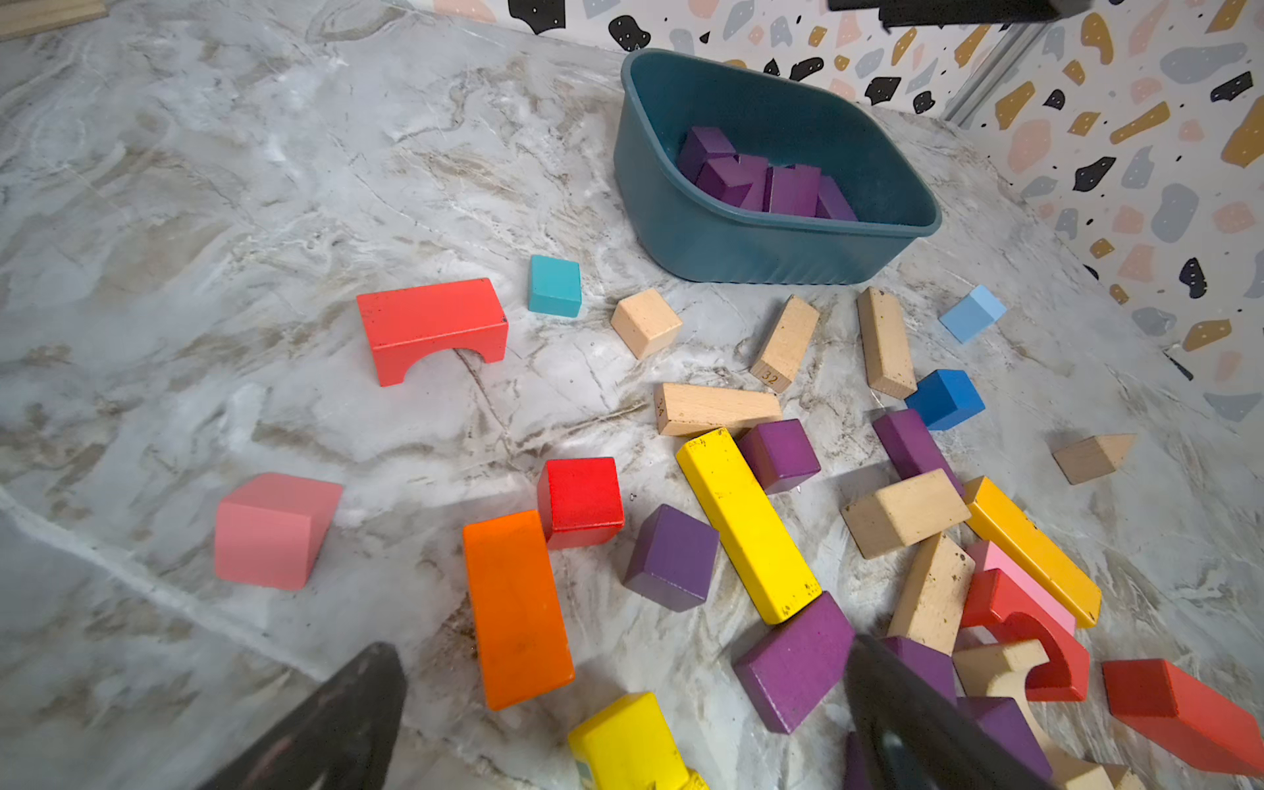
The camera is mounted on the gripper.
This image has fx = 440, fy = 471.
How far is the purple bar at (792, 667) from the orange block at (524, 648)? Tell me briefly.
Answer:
Looks like 0.116 metres.
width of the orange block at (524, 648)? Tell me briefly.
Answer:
That'd be about 0.028 metres.
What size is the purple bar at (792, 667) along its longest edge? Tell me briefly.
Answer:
around 0.058 metres
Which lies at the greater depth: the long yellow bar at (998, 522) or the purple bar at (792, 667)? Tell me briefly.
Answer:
The long yellow bar is farther.
